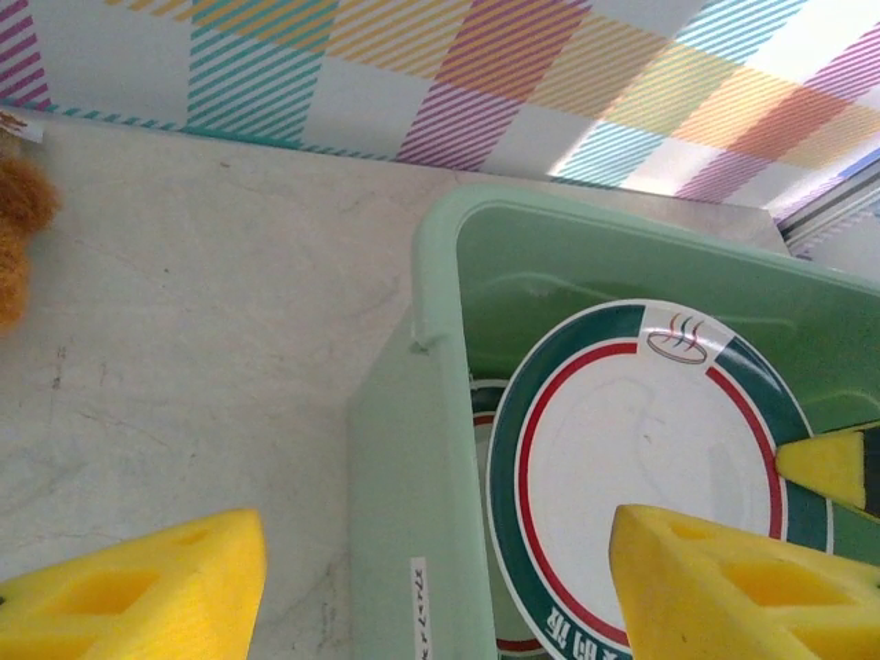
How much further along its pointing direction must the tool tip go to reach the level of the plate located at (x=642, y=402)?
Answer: 0.154m
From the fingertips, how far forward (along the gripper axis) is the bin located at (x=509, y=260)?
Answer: 0.179m
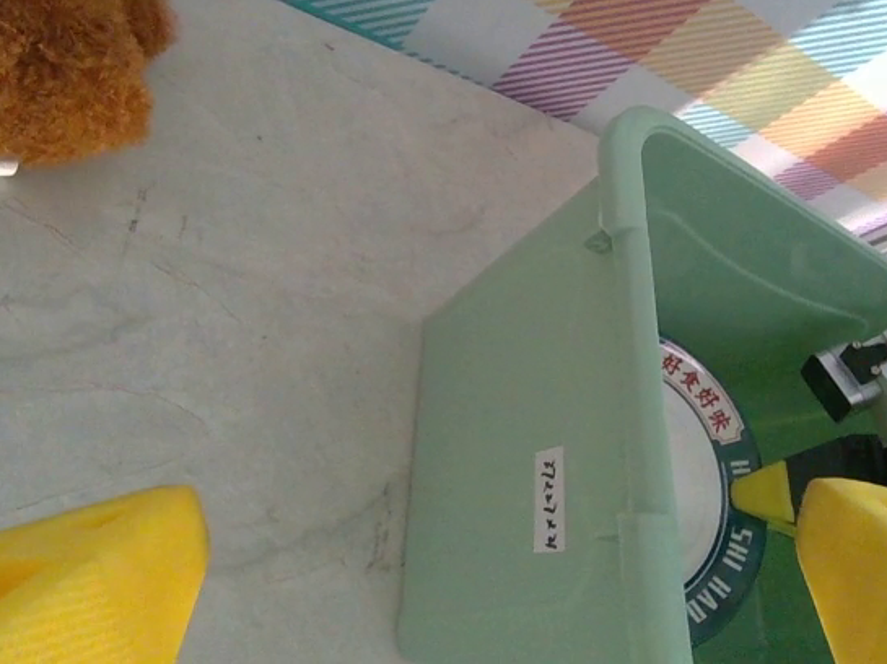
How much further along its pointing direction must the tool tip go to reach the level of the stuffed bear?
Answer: 0.207m
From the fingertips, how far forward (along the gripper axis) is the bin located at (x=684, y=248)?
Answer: 0.260m
